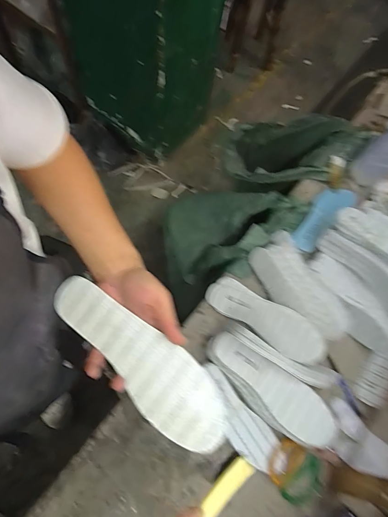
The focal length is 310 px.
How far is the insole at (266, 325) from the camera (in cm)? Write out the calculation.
Edges: (213, 283), (325, 357)
True size ≈ 29.7 cm
Size in the image = √((325 - 213)² + (357 - 283)²) = 134 px
Depth = focal length × true size / size in the image = 310 × 29.7 / 134 = 68.7 cm
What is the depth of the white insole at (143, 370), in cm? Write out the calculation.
Edges: (63, 282), (223, 442)
True size ≈ 25.7 cm
Size in the image = √((223 - 63)² + (442 - 282)²) = 226 px
Depth = focal length × true size / size in the image = 310 × 25.7 / 226 = 35.3 cm
